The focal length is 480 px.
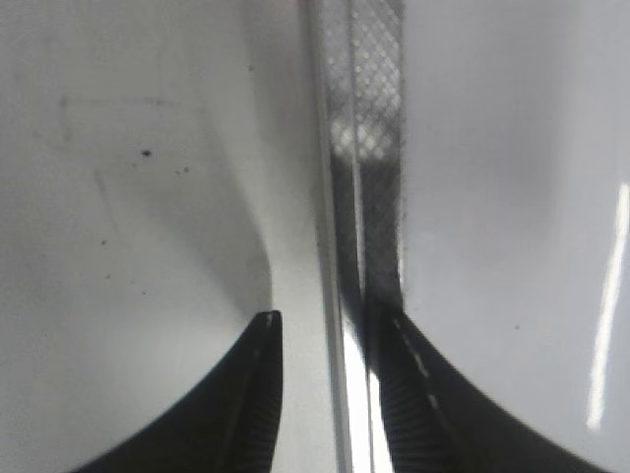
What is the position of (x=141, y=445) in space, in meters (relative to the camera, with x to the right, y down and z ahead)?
(-0.024, 0.031, 0.067)

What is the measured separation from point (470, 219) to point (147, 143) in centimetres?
8.1

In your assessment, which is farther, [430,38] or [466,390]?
[430,38]

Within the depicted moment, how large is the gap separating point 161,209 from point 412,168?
0.06m

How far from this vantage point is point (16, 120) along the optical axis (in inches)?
4.22

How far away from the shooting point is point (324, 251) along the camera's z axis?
126 millimetres

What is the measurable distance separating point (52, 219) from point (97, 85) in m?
0.03

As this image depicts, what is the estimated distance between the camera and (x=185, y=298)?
0.13m

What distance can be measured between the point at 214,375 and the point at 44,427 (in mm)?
80

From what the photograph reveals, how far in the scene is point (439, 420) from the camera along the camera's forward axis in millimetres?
73

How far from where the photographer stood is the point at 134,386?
134 millimetres

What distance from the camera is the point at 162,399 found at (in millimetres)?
137

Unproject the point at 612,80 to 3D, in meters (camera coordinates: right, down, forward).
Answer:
(0.070, -0.033, 0.116)

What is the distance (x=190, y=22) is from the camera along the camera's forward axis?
10.4 centimetres

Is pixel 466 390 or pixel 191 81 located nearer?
pixel 466 390

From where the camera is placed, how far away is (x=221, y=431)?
0.232 feet

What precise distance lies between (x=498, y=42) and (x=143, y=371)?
122mm

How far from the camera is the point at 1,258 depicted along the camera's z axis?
0.386 feet

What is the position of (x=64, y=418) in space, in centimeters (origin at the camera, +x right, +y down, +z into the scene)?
(-6.9, 5.5, 13.5)

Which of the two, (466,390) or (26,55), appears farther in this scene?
(26,55)

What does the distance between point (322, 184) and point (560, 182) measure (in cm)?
6.0
